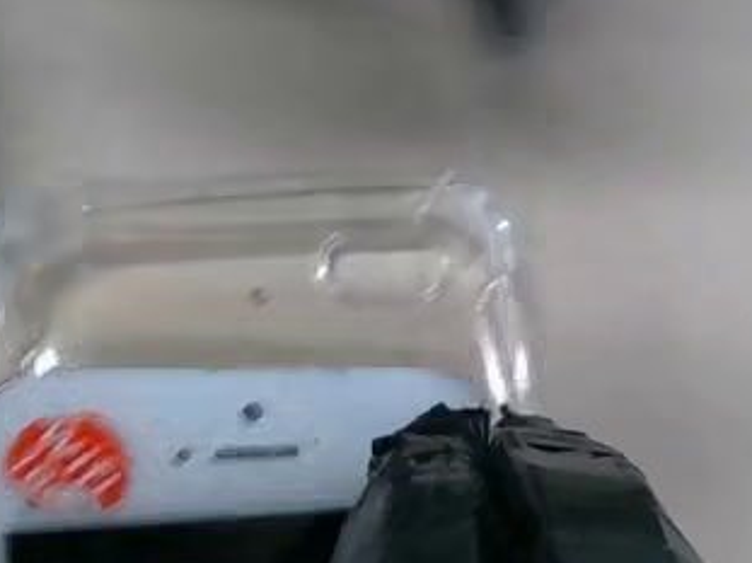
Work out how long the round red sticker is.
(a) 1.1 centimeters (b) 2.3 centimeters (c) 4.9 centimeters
(a) 1.1 centimeters
